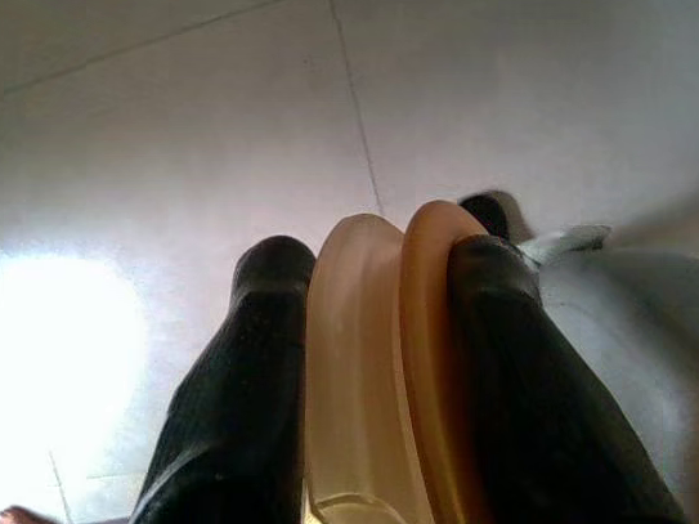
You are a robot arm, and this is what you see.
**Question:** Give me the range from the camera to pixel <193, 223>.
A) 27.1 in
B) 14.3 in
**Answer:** A

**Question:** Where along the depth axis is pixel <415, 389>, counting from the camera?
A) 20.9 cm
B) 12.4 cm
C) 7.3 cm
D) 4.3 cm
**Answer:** C

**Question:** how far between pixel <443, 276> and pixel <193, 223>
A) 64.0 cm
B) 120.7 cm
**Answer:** A

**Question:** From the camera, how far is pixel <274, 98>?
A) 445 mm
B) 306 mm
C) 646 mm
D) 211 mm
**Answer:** C

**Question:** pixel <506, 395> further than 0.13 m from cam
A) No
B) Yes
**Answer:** A

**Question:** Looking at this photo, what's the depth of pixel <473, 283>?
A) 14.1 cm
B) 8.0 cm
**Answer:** B

